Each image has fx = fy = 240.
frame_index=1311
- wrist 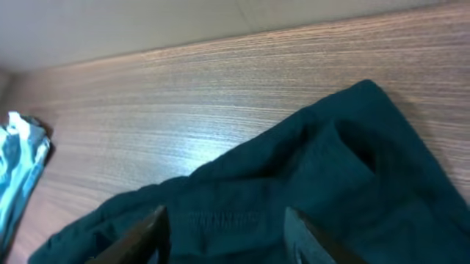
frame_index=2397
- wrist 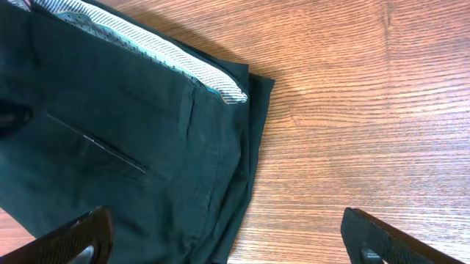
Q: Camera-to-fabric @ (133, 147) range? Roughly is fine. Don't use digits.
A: twenty-five centimetres
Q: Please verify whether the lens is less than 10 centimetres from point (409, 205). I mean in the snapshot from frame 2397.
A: nope
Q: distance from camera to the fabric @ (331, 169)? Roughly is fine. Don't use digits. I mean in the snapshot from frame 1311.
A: eighteen centimetres
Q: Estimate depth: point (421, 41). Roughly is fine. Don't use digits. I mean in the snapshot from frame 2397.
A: eighteen centimetres
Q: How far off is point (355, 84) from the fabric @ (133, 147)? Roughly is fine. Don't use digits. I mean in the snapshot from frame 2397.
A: twenty-two centimetres
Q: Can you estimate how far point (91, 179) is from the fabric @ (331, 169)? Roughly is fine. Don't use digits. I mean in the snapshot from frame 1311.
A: thirty-four centimetres
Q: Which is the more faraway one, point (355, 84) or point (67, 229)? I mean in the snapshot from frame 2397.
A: point (355, 84)
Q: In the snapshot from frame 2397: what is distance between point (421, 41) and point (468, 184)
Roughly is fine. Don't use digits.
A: eleven centimetres
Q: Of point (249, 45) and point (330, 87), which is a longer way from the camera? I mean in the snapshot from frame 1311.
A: point (249, 45)
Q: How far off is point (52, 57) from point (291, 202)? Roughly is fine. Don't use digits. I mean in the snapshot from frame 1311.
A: fifty-nine centimetres
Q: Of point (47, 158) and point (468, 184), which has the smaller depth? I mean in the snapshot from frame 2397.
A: point (468, 184)
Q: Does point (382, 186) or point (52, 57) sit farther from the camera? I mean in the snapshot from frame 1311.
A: point (52, 57)
